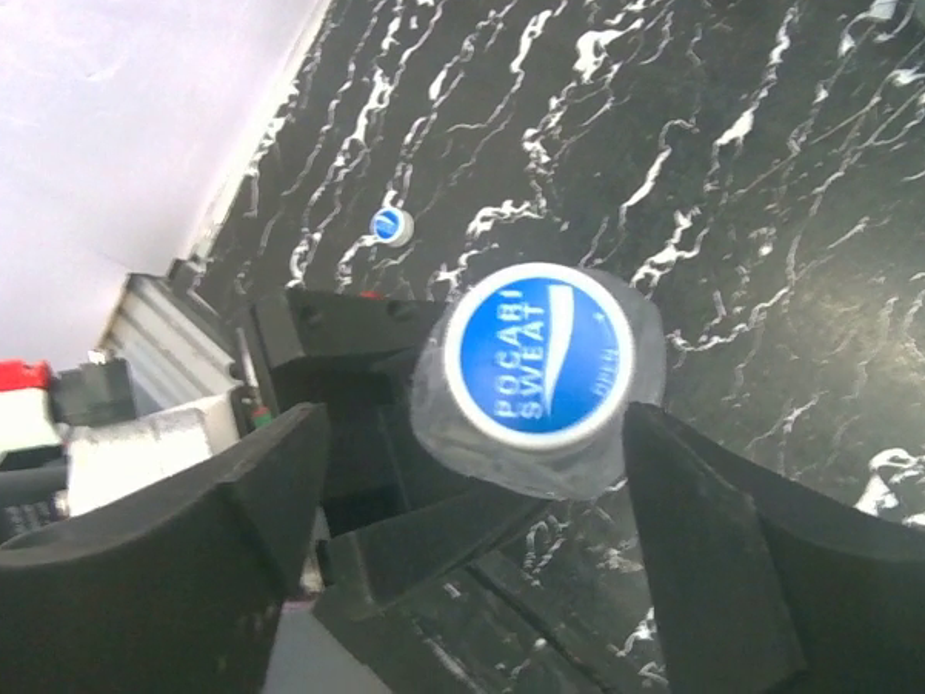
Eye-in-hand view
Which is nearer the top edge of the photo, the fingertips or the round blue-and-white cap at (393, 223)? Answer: The round blue-and-white cap at (393, 223).
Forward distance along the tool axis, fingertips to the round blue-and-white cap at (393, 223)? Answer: ~33.8 cm.
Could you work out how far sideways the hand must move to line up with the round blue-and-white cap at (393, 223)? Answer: 6.7 cm to the left.
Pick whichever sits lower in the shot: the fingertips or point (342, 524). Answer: Point (342, 524).
